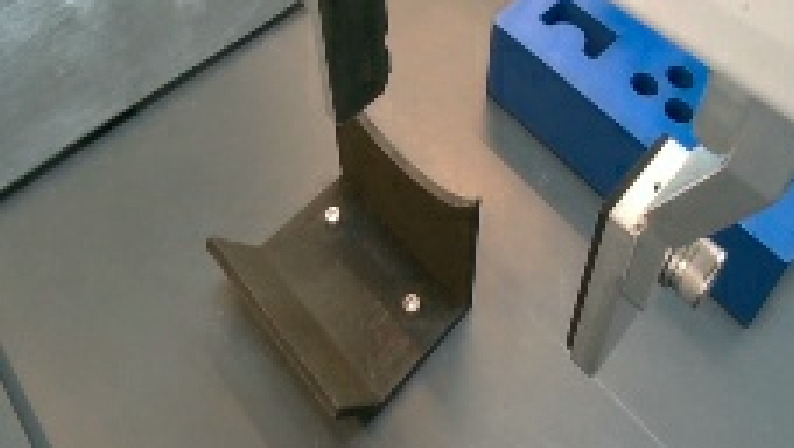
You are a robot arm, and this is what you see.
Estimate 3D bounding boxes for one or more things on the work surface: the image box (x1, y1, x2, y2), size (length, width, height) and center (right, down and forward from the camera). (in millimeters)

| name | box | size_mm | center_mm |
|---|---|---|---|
| black plastic bracket | [206, 116, 479, 416] | [118, 106, 61] | [-33, 30, 324] |

